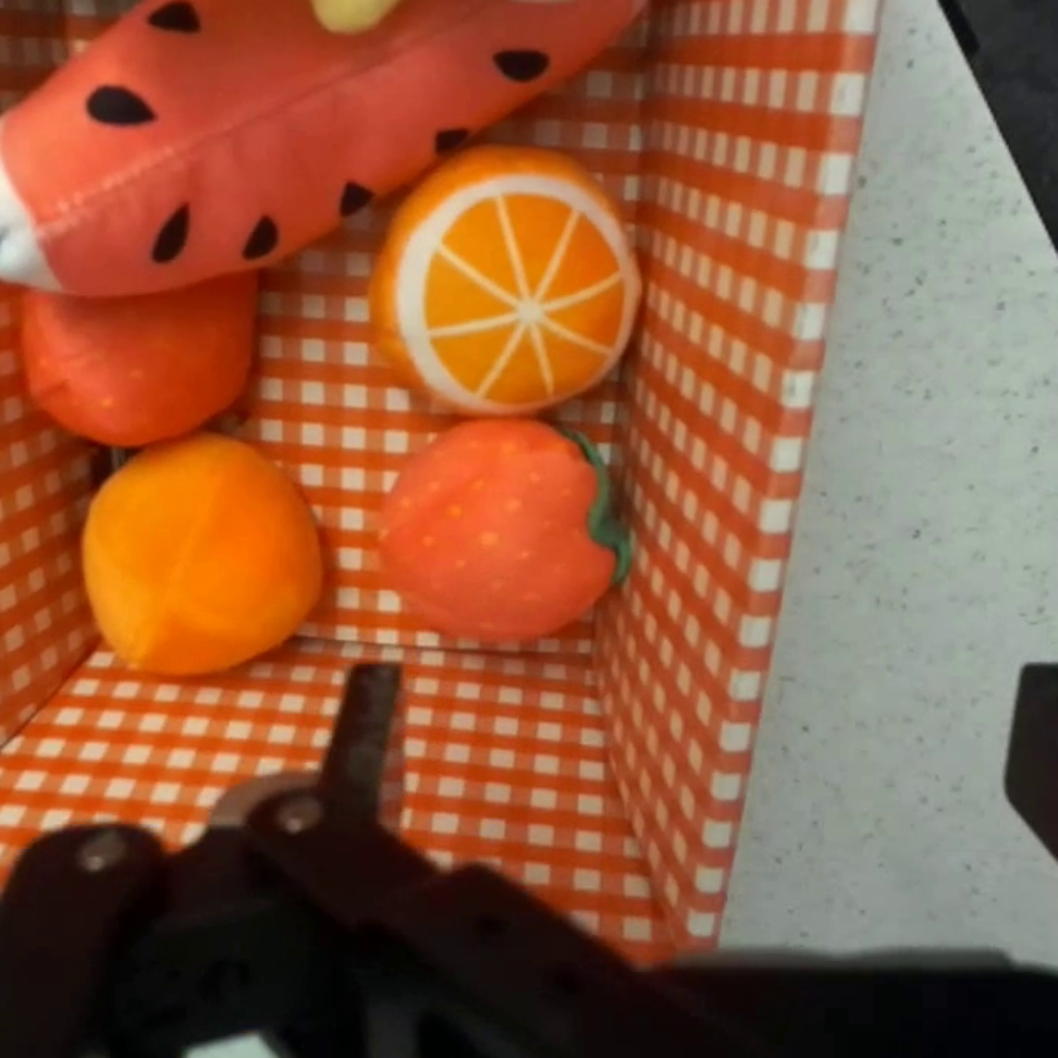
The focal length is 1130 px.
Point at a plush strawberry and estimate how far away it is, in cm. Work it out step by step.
Pixel: (495, 529)
Edge pixels: (379, 530), (622, 530)
Size in pixels = 622 - 379 = 243 px
True size: about 5.4 cm
Distance = focal length * true size / size in pixels = 1130 * 5.4 / 243 = 25.1 cm
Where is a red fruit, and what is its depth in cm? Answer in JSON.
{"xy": [142, 369], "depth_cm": 24.4}
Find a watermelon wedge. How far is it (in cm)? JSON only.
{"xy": [242, 160], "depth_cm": 20.6}
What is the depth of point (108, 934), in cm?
9.7
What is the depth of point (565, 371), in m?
0.231
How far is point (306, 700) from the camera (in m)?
0.281
